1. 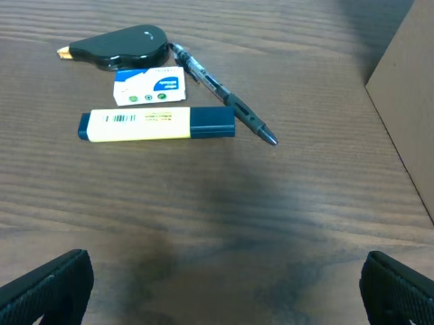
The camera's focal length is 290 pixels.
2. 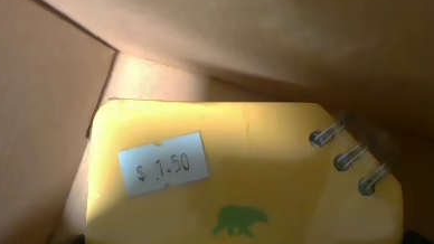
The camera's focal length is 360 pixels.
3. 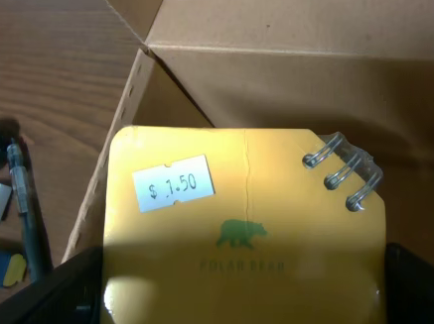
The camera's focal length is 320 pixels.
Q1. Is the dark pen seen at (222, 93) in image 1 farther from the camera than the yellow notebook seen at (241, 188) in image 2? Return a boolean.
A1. true

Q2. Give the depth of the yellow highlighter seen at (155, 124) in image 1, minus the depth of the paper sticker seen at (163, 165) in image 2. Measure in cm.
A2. 12.8 cm

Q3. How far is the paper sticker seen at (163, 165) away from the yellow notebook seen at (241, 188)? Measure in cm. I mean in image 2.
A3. about 1.9 cm

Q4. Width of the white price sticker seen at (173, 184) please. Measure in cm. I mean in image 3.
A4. about 1.0 cm

